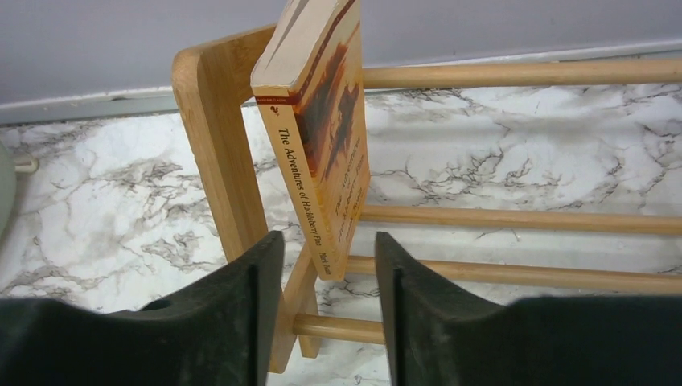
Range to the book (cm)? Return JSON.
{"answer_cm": 14.4}
